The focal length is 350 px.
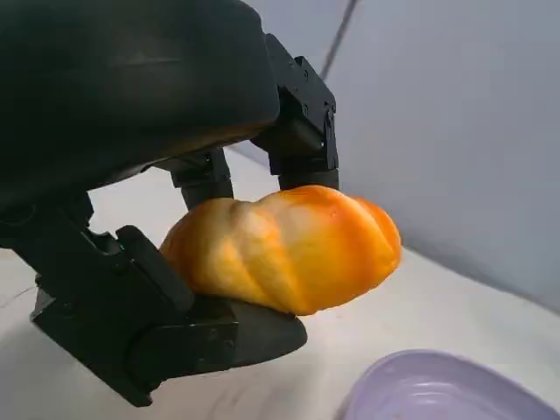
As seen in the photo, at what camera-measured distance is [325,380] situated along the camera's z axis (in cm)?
21.0

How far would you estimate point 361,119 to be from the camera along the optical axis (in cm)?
39.9

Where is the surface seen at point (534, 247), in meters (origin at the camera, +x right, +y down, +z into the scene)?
(0.277, 0.040, 0.378)

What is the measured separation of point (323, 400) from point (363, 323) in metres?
0.08

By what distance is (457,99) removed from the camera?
0.35 m

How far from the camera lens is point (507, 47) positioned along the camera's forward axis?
0.33 meters

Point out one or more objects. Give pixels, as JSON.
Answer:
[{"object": "roll", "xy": [285, 244]}]

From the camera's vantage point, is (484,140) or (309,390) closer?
(309,390)

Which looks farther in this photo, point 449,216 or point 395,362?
point 449,216

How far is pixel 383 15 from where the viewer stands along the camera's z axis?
0.35m

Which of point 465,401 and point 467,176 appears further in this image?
point 467,176

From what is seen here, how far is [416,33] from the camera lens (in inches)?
13.72

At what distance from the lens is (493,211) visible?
14.96 inches

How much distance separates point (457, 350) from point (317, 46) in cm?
33.6

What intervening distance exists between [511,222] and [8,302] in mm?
443

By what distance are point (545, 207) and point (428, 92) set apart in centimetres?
17.5

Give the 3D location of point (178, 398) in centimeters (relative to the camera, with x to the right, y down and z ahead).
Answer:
(-5.2, 9.2, 16.7)

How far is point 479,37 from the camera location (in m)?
0.33
